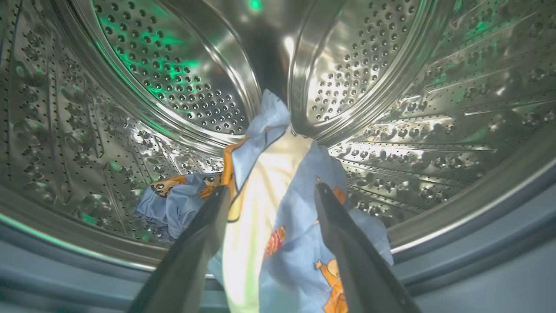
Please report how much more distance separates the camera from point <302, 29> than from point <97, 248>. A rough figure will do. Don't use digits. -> Fourteen centimetres.
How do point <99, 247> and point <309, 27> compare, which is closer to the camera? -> Point <99, 247>.
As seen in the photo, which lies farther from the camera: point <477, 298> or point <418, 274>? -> Point <418, 274>.
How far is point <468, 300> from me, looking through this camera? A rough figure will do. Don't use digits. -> Eleven centimetres.
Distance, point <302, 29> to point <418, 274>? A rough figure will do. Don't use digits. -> Twenty-seven centimetres.
